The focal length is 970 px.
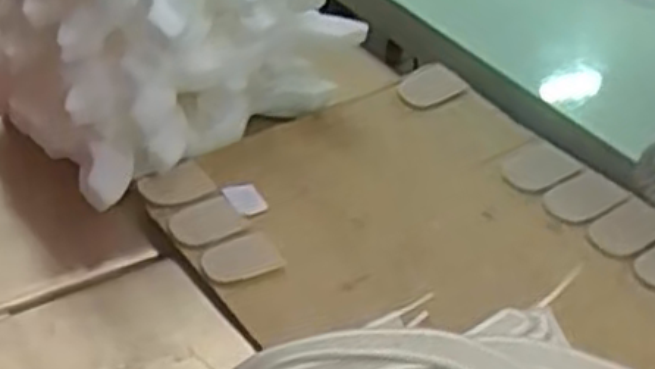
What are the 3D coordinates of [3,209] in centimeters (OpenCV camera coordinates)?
(-20.8, 1.7, 60.3)

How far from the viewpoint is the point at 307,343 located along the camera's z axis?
0.507 m

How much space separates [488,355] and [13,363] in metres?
0.251

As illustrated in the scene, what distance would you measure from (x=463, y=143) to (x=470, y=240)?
0.097 meters

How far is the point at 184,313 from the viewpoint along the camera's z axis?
0.550 metres

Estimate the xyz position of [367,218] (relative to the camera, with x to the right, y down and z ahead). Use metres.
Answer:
(0.024, 0.021, 0.614)

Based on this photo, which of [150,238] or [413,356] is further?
[150,238]

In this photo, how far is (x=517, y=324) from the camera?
551 mm

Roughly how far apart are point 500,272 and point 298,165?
14.8 cm

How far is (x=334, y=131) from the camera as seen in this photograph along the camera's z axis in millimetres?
676

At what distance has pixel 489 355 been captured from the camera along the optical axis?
1.745 ft

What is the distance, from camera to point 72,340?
52.3 cm

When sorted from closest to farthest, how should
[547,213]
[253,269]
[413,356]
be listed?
[413,356]
[253,269]
[547,213]

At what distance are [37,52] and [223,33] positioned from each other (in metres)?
0.120

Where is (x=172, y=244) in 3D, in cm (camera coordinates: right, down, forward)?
(-9.5, 3.7, 58.7)

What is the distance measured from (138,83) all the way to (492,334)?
248 mm

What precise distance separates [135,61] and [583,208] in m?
0.295

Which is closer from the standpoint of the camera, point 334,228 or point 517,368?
point 517,368

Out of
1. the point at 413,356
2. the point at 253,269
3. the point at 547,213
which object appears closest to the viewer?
the point at 413,356

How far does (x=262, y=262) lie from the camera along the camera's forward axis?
575 mm

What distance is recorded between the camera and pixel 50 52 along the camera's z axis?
573 mm

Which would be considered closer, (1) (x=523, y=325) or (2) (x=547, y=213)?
(1) (x=523, y=325)

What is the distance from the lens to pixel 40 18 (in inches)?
23.91
